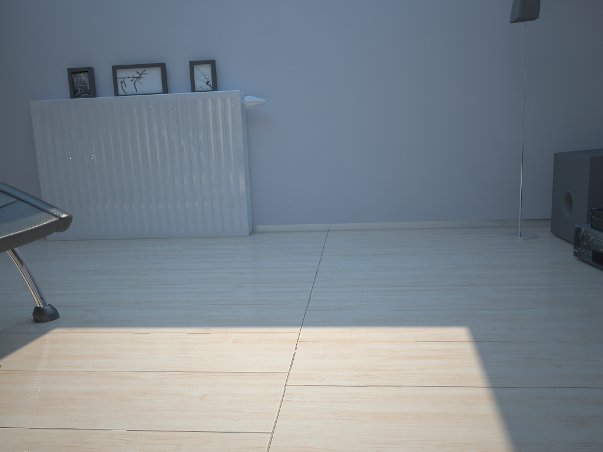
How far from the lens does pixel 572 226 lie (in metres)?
2.37

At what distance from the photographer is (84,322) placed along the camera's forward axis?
1616 mm

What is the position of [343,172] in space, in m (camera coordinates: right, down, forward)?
(0.23, -0.30, 2.93)

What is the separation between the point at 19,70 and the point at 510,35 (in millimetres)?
2739

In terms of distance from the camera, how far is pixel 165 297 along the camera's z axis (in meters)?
1.84

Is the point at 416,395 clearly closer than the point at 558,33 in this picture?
Yes

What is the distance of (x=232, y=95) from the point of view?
2.80m

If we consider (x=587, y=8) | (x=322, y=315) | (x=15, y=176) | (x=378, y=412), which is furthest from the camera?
(x=15, y=176)

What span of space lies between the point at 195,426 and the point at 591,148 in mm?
2618

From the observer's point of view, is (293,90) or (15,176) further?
(15,176)

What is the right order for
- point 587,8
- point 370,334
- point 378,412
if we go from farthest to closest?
point 587,8 → point 370,334 → point 378,412

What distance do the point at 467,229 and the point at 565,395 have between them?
1.86m

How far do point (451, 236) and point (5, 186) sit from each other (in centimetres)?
201

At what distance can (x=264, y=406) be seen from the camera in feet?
3.50

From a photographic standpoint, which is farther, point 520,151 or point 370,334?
point 520,151

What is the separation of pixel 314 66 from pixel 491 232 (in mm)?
1303

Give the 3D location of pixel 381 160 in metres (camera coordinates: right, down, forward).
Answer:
(0.45, -0.36, 2.90)

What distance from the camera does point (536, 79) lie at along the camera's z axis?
9.02ft

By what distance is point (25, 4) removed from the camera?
295 cm

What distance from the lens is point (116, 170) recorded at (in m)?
2.94

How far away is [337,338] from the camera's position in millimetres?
1410

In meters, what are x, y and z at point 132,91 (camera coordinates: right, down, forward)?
(-0.95, -0.75, 2.93)

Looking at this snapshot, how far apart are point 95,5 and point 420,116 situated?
75.0 inches
